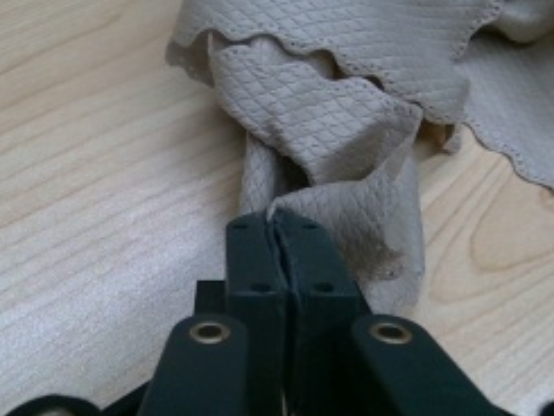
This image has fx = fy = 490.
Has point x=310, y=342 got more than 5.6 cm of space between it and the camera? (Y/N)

Y

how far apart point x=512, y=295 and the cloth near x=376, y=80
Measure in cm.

6.5 cm

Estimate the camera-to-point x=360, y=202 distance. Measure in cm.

9.6 cm

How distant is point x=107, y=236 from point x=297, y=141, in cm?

5.5 cm

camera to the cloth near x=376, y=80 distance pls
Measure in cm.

10.1 cm

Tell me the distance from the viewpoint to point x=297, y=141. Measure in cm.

9.7 cm

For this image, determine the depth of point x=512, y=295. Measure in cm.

12.5 cm

